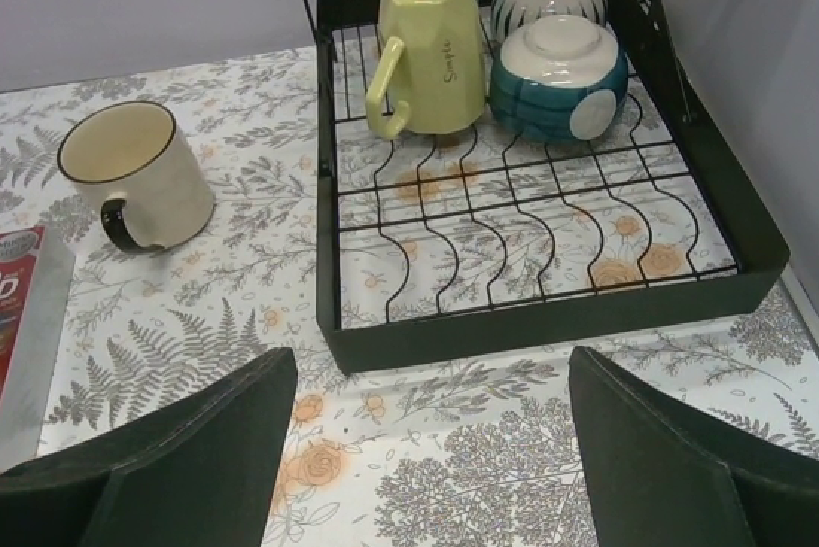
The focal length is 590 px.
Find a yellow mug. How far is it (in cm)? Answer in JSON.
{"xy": [429, 72], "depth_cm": 44.6}
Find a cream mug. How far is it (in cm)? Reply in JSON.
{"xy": [148, 176], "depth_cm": 41.8}
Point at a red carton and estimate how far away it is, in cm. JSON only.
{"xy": [15, 280], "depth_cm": 42.6}
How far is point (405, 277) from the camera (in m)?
0.441
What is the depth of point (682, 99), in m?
0.451
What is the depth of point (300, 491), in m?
0.360
